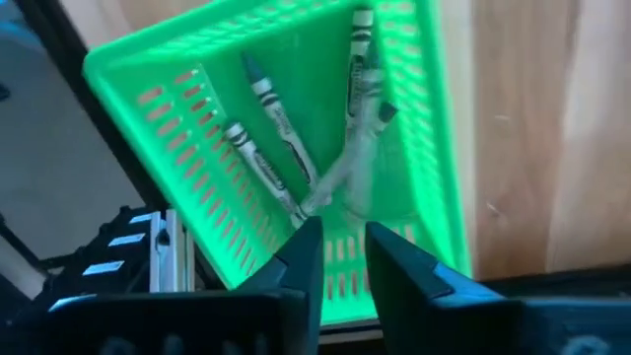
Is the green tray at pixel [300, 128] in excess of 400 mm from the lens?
no
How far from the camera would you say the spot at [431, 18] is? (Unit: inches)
3.6 in
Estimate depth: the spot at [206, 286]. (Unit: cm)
22.2 cm
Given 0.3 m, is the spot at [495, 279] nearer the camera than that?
yes
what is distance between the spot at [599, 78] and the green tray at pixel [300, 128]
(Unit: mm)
148 mm
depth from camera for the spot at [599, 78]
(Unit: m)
0.152 m
